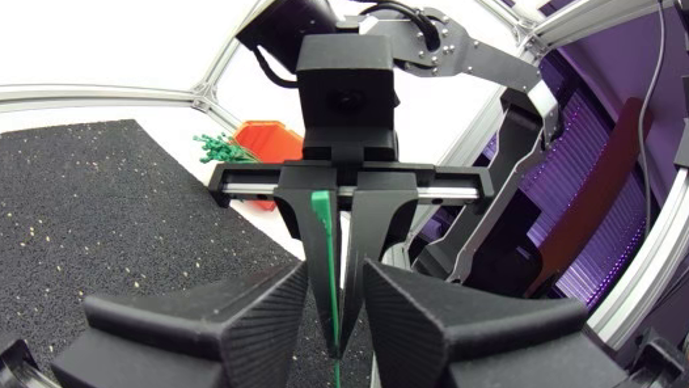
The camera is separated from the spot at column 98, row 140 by 35 cm.
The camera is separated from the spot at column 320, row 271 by 13 cm.
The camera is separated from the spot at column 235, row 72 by 82 cm.
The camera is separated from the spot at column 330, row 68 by 11 cm.
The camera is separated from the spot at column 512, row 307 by 4 cm.
